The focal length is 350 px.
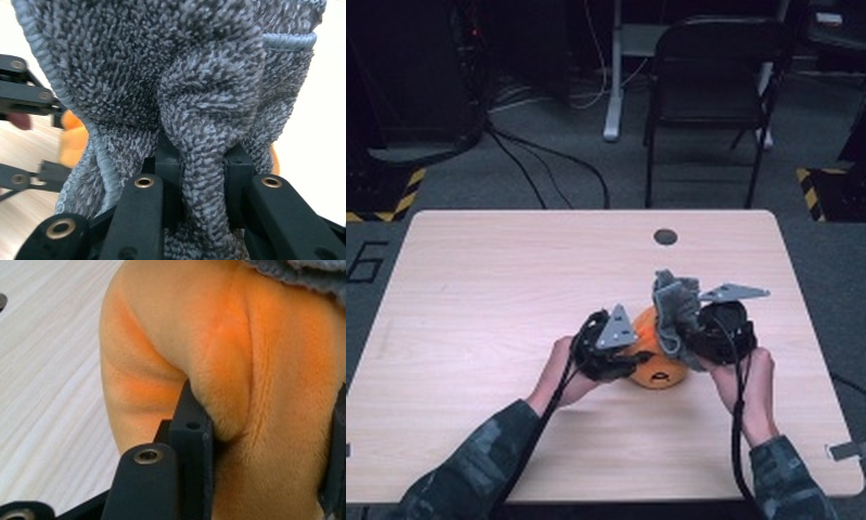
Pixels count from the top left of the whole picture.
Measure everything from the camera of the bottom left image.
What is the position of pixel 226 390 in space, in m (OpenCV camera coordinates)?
(0.013, 0.000, 0.081)

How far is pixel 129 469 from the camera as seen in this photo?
0.229 ft

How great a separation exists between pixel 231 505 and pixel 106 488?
127mm

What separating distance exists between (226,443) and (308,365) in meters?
0.028

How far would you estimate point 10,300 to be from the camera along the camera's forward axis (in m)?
0.355

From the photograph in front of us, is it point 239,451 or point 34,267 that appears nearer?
point 239,451

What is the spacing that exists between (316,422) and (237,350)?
0.026m

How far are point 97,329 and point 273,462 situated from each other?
0.235 m

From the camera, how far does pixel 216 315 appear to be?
0.270 feet

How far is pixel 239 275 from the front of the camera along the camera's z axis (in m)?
0.086

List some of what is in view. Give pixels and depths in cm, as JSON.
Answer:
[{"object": "orange plush toy", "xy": [245, 353], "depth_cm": 8.0}]

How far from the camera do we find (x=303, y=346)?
0.078 meters

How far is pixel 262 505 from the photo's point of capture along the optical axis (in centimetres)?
8.6

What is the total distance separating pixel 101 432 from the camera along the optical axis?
22.7 cm

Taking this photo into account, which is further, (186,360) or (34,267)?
(34,267)

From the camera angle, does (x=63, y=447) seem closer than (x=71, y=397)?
Yes

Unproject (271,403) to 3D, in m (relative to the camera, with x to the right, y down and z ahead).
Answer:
(0.023, 0.003, 0.080)

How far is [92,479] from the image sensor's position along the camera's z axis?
8.22 inches
